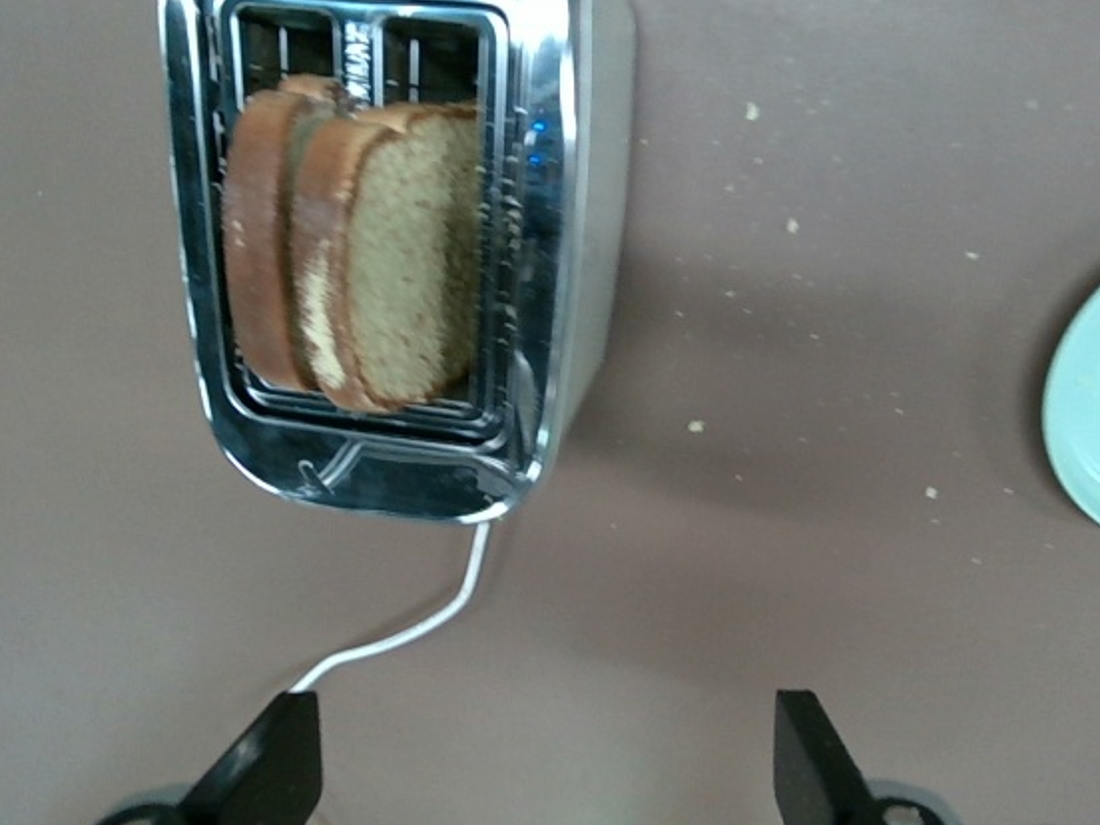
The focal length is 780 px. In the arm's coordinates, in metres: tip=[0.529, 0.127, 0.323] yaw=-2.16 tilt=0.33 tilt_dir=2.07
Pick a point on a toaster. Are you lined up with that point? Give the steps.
Toaster: pixel (509, 18)
Going straight down, the gripper lands at: (663, 318)
Gap right in the image ≈ -0.039 m
Gap up in the image ≈ 0.147 m
Image right, in the arm's axes = (cos(yaw), sin(yaw)) = (cos(-2.16), sin(-2.16)) = (-0.556, -0.831)
Image up, in the arm's axes = (-sin(yaw), cos(yaw)) = (0.831, -0.556)
Move = gap right × image right + gap up × image up = -0.039 × (-0.556, -0.831) + 0.147 × (0.831, -0.556) = (0.144, -0.049) m
Goal = tip + move = (0.529, 0.127) + (0.144, -0.049) = (0.673, 0.078) m
Distance to move = √(0.144² + (-0.049)²) = 0.152 m
Lined up (within 0.02 m)? 0.152 ≥ 0.02, so no
